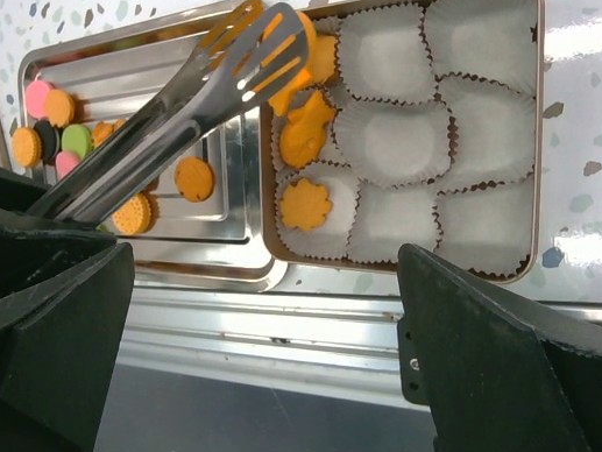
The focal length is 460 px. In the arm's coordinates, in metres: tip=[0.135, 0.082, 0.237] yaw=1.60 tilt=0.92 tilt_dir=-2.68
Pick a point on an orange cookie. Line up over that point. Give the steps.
Orange cookie: pixel (193, 176)
Where the gripper would land: (410, 204)
Gap right in the image ≈ -0.203 m
Gap up in the image ≈ 0.020 m
Image right, in the arm's axes = (cos(yaw), sin(yaw)) = (cos(1.60), sin(1.60)) = (-0.029, 1.000)
Image up, in the arm's axes = (-sin(yaw), cos(yaw)) = (-1.000, -0.029)
Move = gap right × image right + gap up × image up = -0.203 × (-0.029, 1.000) + 0.020 × (-1.000, -0.029) = (-0.014, -0.204) m
Goal = tip + move = (0.135, 0.082) + (-0.014, -0.204) = (0.121, -0.122) m
Length of the move = √((-0.014)² + (-0.204)²) = 0.204 m
Lined up to begin with (within 0.02 m)? 0.204 ≥ 0.02, so no
